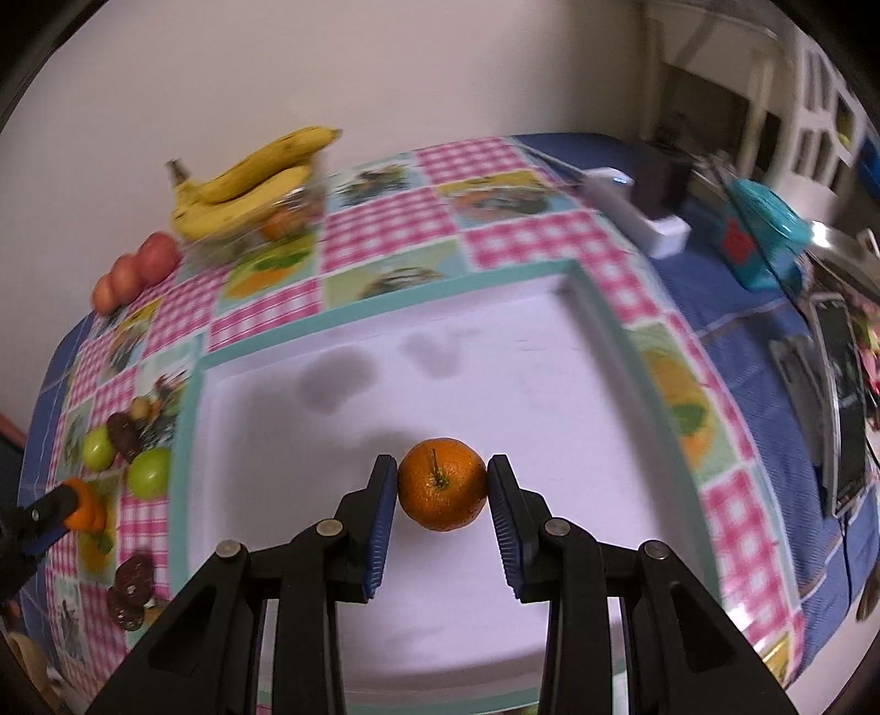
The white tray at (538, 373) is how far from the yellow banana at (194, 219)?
Approximately 37.3 cm
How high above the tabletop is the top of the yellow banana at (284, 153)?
Approximately 8.0 cm
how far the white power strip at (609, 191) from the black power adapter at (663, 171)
Approximately 7.3 cm
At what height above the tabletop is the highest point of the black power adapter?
Approximately 8.4 cm
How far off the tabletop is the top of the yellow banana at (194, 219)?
Approximately 8.7 cm
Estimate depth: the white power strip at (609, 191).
Approximately 25.5 cm
